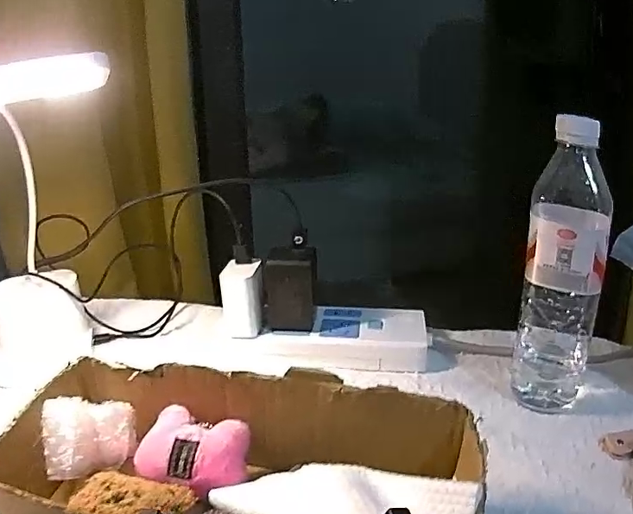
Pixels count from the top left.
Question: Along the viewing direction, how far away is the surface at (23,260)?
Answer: ~62.5 cm.

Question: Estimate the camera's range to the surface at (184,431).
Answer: ~30.5 cm.

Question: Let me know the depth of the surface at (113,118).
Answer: ~62.3 cm.

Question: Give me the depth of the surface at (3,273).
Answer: ~65.8 cm.

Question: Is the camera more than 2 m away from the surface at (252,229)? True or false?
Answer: False.

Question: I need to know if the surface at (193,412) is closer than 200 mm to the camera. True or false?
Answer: False.

